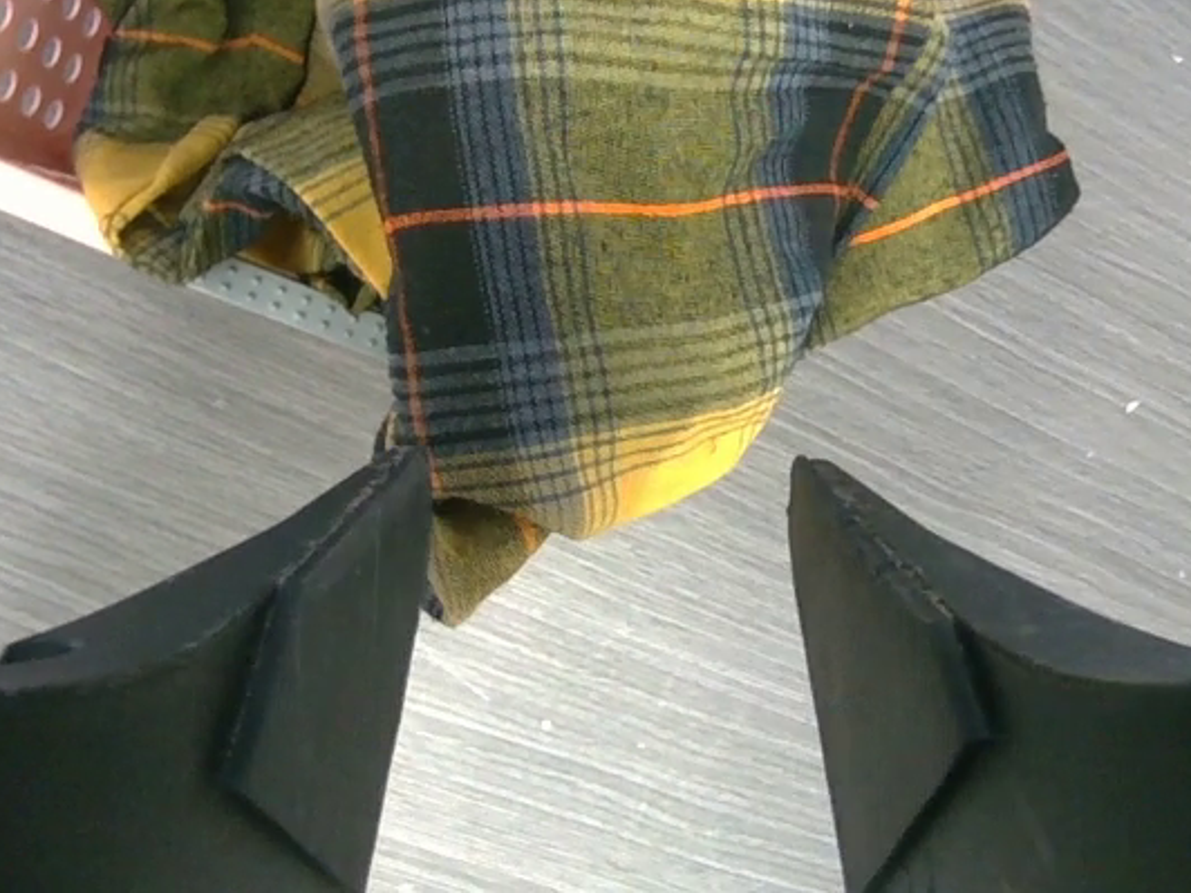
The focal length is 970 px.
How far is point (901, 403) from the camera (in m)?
0.373
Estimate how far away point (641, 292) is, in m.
0.169
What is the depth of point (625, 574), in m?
0.351
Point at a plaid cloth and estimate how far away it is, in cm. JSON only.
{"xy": [578, 77], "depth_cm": 16.2}
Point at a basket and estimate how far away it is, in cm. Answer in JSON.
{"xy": [5, 66], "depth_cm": 24.4}
